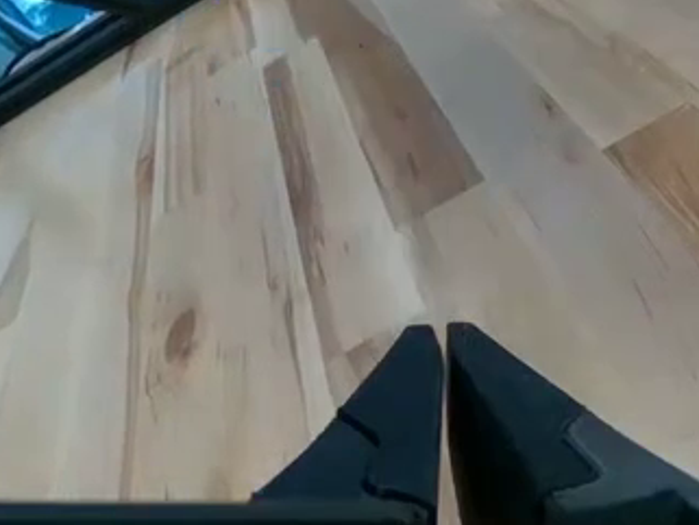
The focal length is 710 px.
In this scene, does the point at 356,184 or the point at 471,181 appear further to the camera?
the point at 356,184

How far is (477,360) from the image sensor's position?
0.090m

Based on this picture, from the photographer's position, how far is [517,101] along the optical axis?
319mm

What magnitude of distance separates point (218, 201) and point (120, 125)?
201 millimetres

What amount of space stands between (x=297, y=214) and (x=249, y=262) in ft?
0.108

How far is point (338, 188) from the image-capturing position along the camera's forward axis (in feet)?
1.132

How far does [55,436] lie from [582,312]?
0.238 meters

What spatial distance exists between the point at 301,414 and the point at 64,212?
0.991 feet

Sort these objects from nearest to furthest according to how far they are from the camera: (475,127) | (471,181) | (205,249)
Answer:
1. (471,181)
2. (475,127)
3. (205,249)

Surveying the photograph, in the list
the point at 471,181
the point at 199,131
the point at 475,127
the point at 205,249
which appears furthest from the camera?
the point at 199,131

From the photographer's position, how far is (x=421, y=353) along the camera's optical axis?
9.2 cm

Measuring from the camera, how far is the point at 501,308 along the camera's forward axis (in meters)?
0.246

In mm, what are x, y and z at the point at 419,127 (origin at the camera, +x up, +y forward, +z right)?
(67, 345, 35)

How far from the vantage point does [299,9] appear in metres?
0.525

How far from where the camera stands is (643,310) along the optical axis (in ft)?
0.713

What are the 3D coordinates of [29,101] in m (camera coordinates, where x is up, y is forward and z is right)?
(0.160, 0.701, -0.317)

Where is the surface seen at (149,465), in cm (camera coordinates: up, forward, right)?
(-7.9, 28.2, -7.8)

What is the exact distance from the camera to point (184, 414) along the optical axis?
0.291m

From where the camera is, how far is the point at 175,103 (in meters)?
0.520

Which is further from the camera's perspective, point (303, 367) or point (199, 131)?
point (199, 131)

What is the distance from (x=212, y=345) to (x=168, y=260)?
0.273 feet

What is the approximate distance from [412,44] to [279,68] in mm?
107

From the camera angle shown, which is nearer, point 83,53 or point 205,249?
point 205,249
